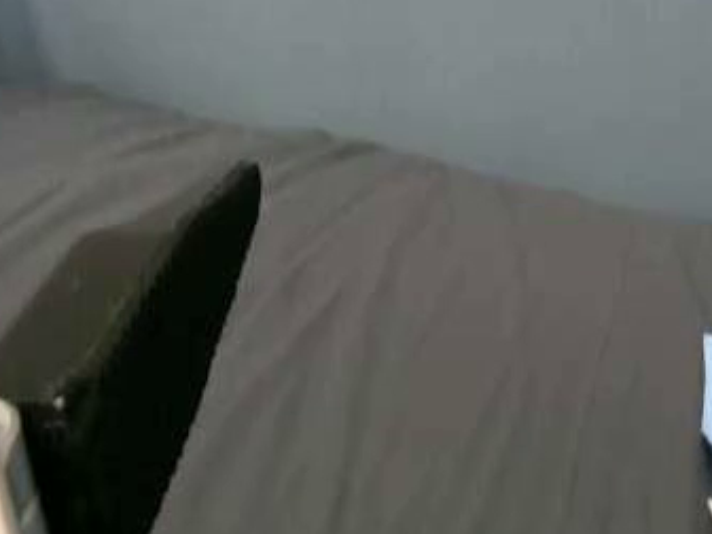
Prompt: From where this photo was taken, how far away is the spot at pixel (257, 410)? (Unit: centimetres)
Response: It's 47.8 centimetres away.

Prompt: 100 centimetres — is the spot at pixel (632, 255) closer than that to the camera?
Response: yep

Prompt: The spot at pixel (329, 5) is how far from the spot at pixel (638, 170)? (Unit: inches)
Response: Roughly 17.0 inches.

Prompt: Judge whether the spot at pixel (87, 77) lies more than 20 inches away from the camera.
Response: yep

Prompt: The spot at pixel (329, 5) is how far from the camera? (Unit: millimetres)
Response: It's roughly 909 millimetres from the lens.

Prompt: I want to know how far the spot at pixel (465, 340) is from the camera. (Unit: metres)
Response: 0.499 metres or so.

